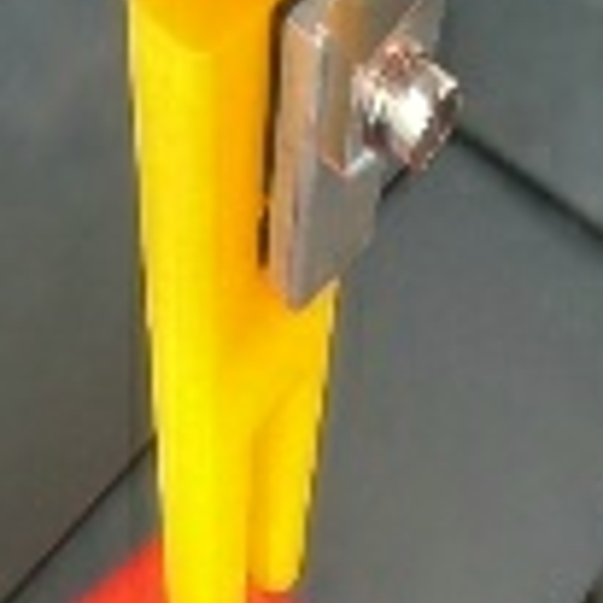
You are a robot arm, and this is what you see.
Say the depth of the spot at [20, 20]. -> about 18 inches
So how far is the spot at [225, 108] from the spot at [20, 20]? -> about 14 inches
how far away is the spot at [301, 137] from the spot at [506, 360] -> about 17 inches
How far does the camera sit from the spot at [166, 354]? -> about 6 inches
What's the camera depth reading for the spot at [506, 360]? -> about 21 inches
Please determine how far apart the spot at [313, 248] and the spot at [38, 436] are. -> about 13 inches
I'd like the distance from the camera to the spot at [313, 248]. -> about 5 inches
